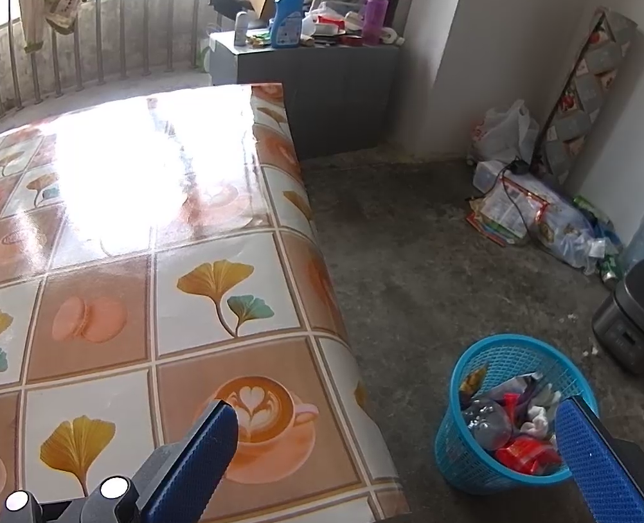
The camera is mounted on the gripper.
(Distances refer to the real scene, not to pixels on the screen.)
From the spot at <130, 268> to the spot at <587, 328> it is 103.0 cm.
Going straight from the spot at <511, 396> to the spot at <597, 36> covers 120.1 cm.
When the spot at <597, 36> and the spot at <130, 268> are compared by camera distance, the farther is the spot at <597, 36>.
The camera is separated from the spot at <614, 347> by 74.8 cm.
Out of the spot at <310, 247> and the spot at <511, 396>, the one further from the camera is the spot at <511, 396>.
Of the spot at <497, 147> and the spot at <587, 328>, the shallower in depth is the spot at <587, 328>.
